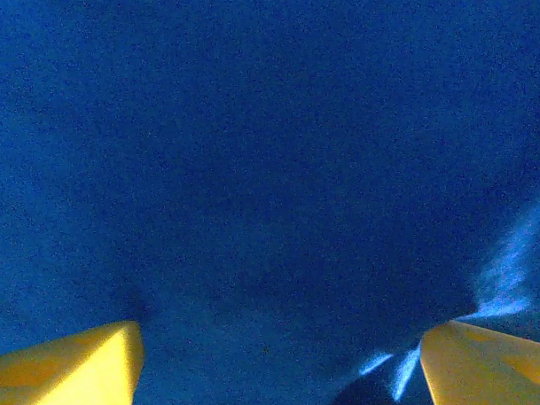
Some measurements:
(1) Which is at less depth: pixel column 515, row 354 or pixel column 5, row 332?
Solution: pixel column 515, row 354
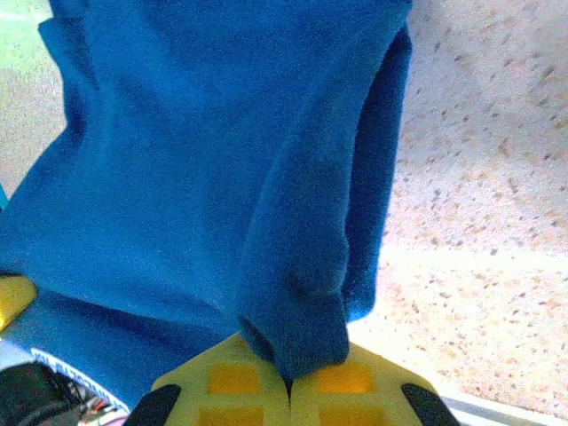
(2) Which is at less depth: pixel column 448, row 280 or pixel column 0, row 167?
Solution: pixel column 448, row 280
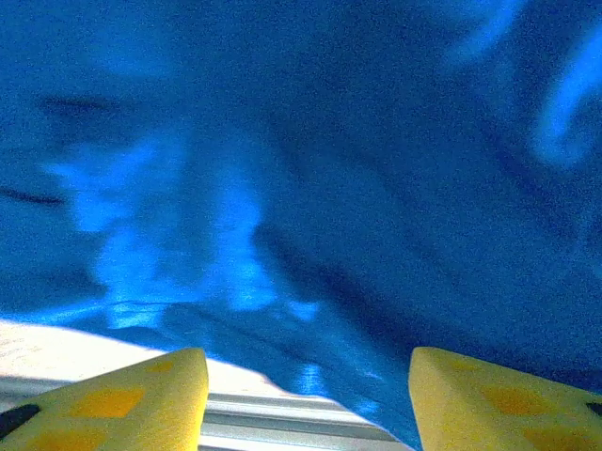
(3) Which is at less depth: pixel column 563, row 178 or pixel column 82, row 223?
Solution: pixel column 563, row 178
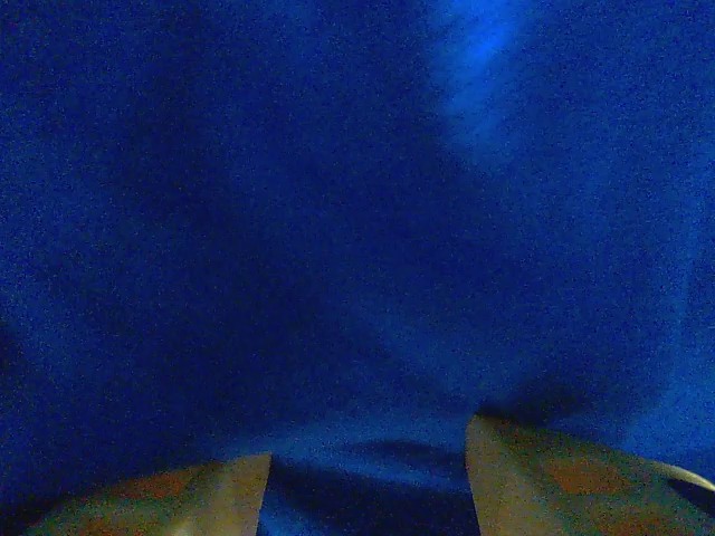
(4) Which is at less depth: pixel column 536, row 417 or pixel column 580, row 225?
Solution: pixel column 580, row 225
